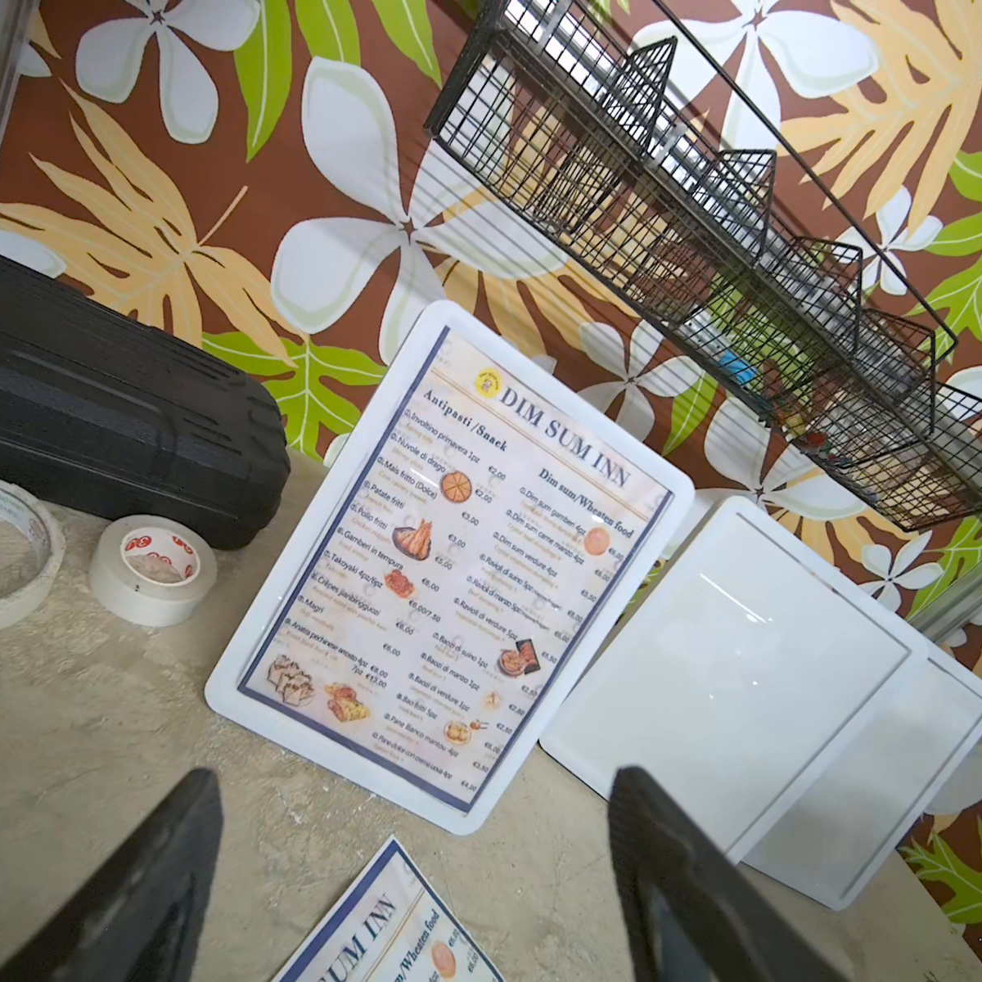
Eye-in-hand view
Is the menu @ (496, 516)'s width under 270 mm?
yes

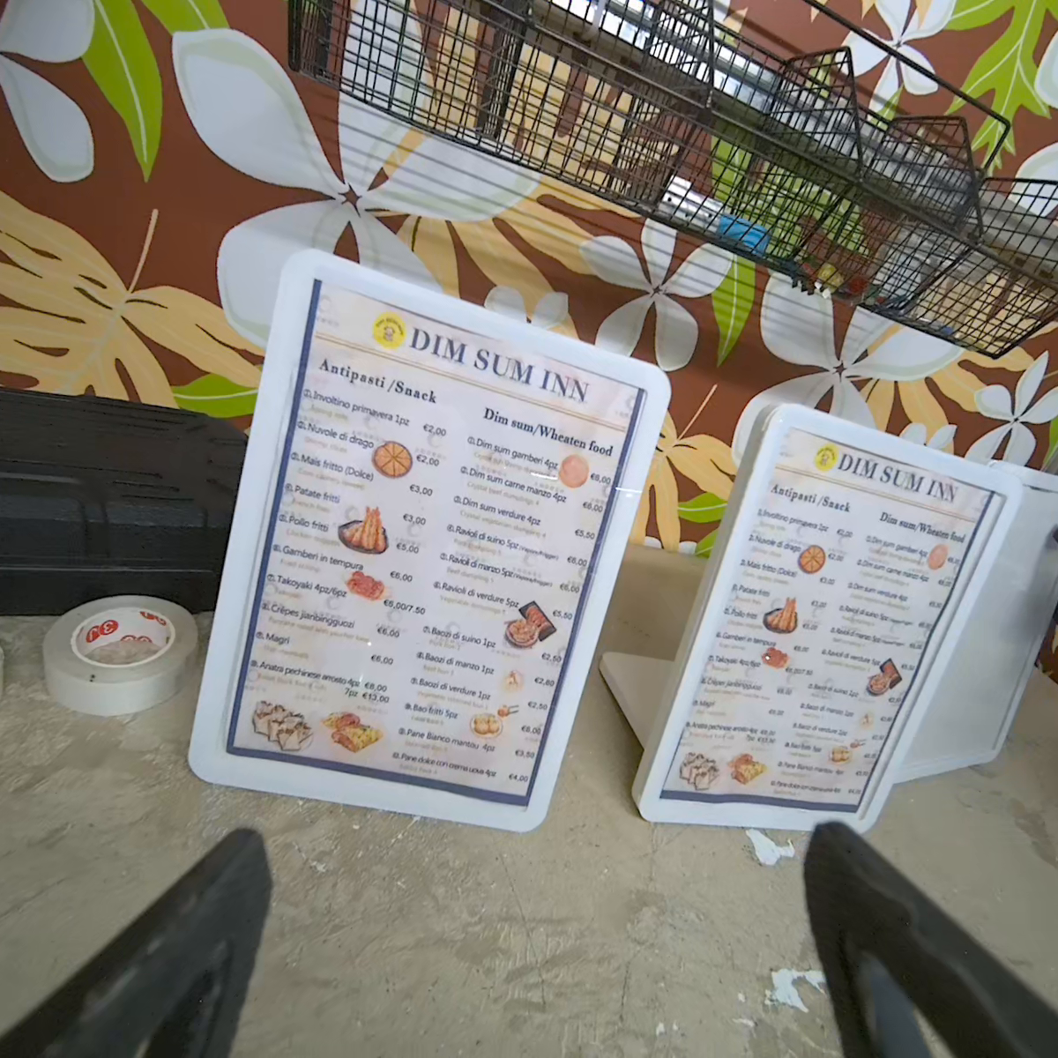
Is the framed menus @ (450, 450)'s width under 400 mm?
yes

